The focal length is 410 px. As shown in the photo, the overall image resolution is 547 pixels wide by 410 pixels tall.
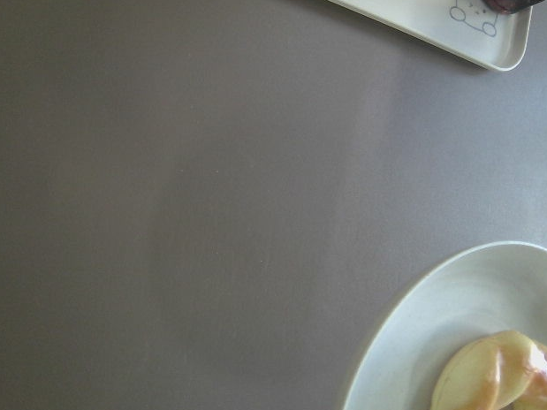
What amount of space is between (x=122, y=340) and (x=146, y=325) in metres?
0.018

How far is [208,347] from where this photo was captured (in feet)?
0.986

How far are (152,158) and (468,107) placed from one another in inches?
11.74

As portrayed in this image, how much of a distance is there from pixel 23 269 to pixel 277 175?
0.182 meters

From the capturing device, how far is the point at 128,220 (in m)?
0.279

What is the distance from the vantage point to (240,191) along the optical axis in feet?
1.013

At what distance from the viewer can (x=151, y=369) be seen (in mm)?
285

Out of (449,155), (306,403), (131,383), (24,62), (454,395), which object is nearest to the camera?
(454,395)

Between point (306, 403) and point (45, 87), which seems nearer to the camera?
point (45, 87)

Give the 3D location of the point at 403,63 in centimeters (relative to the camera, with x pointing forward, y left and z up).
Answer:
(36.2, -11.5, 12.5)

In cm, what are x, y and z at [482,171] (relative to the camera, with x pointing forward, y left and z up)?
(40.3, -20.5, 3.3)

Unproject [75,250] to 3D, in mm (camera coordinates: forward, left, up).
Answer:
(267, 128, -30)

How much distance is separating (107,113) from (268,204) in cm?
13.0

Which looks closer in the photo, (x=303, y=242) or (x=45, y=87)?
(x=45, y=87)

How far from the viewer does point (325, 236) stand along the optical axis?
337 millimetres

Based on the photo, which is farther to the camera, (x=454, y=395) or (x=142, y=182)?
(x=142, y=182)

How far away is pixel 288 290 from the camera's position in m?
0.326

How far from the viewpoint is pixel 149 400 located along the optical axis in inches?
11.20

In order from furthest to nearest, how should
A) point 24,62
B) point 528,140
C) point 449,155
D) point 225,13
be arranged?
point 528,140 > point 449,155 > point 225,13 > point 24,62

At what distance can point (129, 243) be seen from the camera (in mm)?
280

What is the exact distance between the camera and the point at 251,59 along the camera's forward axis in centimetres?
31.0

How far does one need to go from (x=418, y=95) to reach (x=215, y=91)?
0.187 metres

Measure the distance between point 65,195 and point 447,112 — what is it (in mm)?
328
